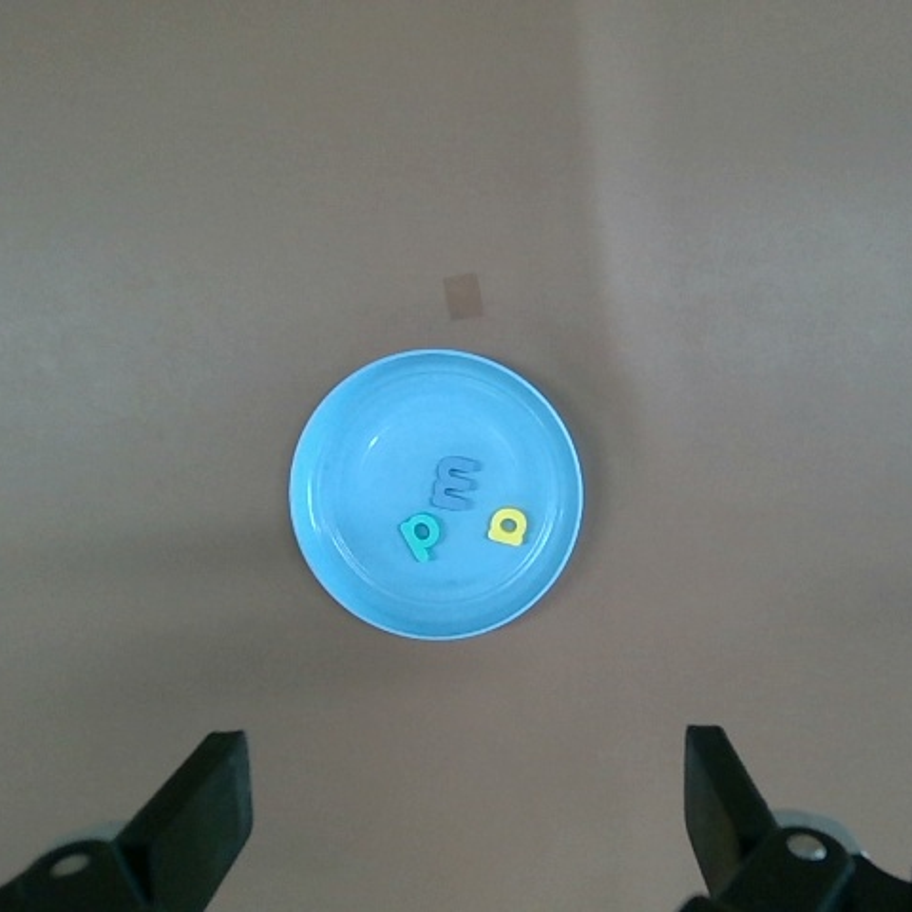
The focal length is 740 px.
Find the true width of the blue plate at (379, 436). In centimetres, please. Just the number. 20.0
